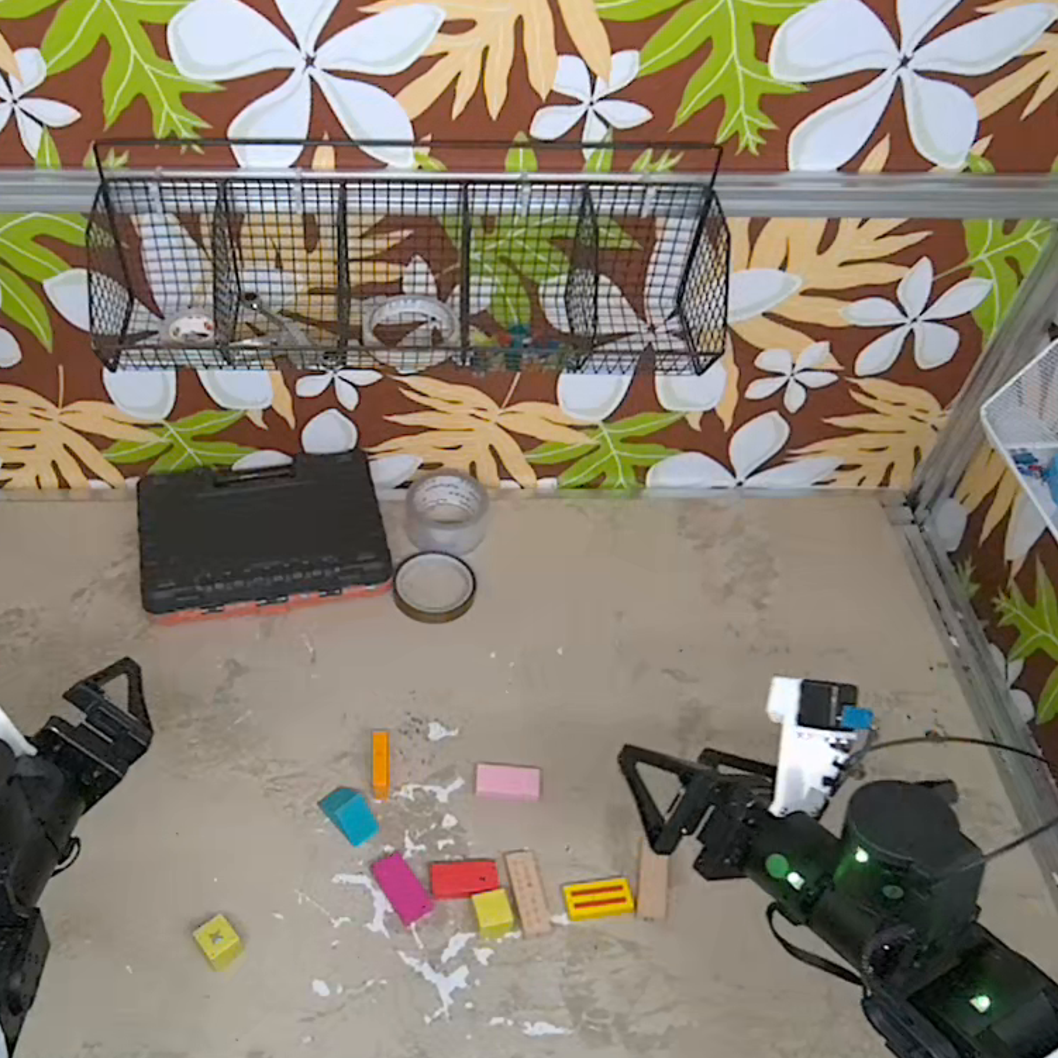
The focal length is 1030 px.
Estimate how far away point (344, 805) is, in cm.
94.8
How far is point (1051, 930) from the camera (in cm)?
91.1
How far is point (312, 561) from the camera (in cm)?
109.1
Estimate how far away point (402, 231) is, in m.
0.967
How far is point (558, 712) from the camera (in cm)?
104.6
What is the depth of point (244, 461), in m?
1.232
